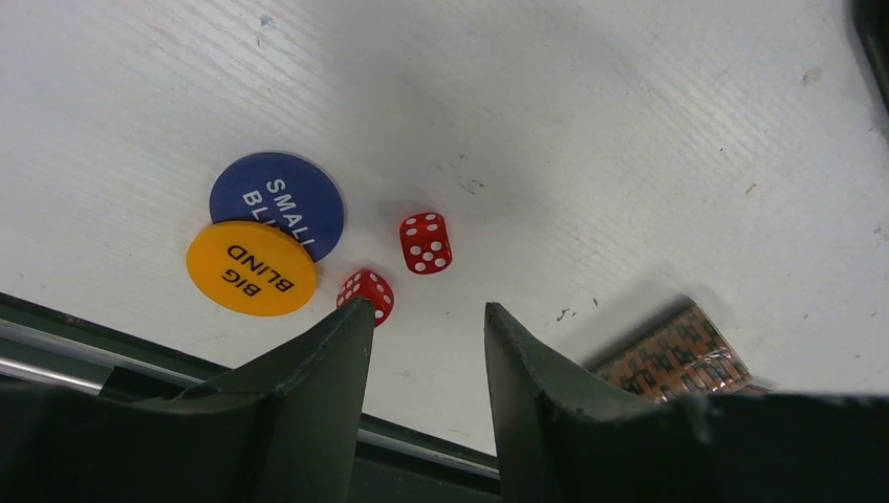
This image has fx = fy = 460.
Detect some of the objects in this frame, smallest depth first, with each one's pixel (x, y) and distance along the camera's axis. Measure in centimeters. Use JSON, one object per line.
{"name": "blue round poker button", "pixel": [288, 193], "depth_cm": 16.2}
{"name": "red die", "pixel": [424, 238], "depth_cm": 16.7}
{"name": "yellow round poker button", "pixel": [253, 268], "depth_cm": 17.4}
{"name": "brown patterned box", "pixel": [687, 353], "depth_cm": 19.8}

